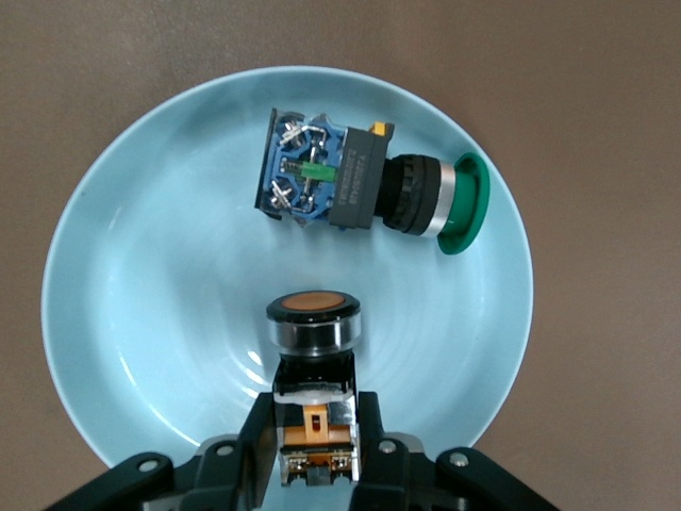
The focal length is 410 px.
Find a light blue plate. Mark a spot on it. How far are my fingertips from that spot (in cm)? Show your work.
Where the fingertips would meet: pixel (317, 416), depth ≈ 16.4 cm
Light blue plate: pixel (166, 268), depth ≈ 16.0 cm
Forward = object depth - fingertip depth = 16.0 - 16.4 = -0.4 cm
Right of the fingertips ≈ -5.9 cm
Down from the fingertips ≈ -5.9 cm
Total distance = √(forward² + right² + down²) = √((-0.4)² + (-5.9)² + (-5.9)²) = 8.4 cm
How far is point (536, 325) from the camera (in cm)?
19.7
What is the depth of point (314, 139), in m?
0.14
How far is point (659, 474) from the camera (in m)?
0.23
